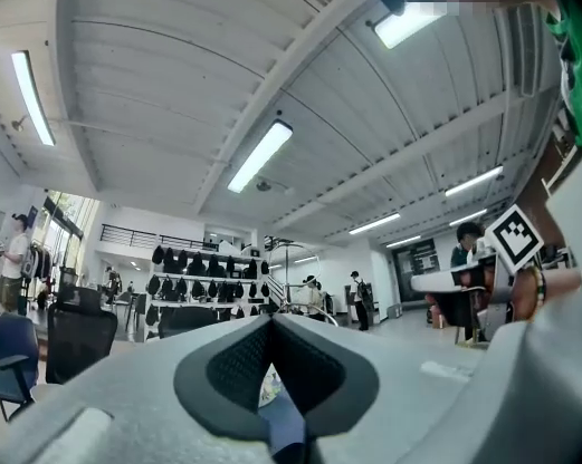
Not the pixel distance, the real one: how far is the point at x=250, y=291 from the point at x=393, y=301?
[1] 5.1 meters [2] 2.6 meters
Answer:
1
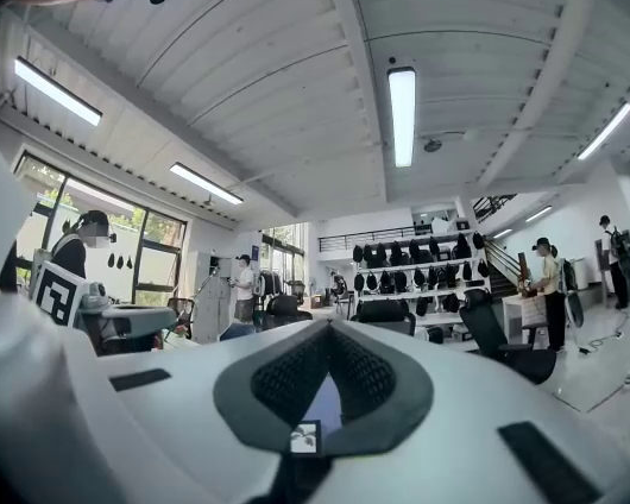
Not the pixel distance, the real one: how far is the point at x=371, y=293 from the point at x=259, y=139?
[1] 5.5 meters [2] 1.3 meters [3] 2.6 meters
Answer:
3
